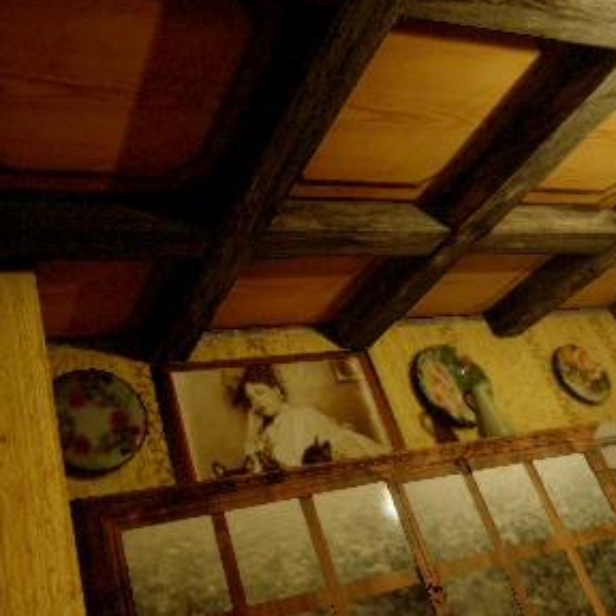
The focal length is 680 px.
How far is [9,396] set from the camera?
1.59 meters

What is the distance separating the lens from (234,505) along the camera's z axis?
5.85ft

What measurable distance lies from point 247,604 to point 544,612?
922 millimetres

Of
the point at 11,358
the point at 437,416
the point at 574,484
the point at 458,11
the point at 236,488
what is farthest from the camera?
the point at 437,416

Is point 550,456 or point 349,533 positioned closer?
point 349,533

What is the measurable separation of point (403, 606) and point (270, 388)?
1.00 m

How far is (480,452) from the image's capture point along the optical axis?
229 centimetres

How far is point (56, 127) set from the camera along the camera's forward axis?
1.52 metres

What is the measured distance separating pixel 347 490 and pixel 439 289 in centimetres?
128

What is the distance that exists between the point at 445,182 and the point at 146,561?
1.47 metres

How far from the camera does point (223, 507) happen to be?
5.81ft

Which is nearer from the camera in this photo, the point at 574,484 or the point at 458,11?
the point at 458,11

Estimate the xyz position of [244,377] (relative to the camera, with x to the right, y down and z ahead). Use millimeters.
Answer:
(-255, 266, 2596)

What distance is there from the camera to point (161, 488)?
1718 millimetres

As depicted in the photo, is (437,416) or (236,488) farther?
(437,416)

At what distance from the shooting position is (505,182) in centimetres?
216

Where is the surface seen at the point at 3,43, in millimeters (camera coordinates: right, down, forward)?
(-614, -529, 1296)

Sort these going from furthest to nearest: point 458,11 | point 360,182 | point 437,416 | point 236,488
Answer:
point 437,416 → point 360,182 → point 236,488 → point 458,11

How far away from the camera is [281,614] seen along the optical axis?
5.54 ft

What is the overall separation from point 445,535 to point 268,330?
107cm

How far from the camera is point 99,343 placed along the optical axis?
2408 mm

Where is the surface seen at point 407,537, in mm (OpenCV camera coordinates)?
(255, 629, 1930)

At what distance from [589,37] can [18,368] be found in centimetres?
159
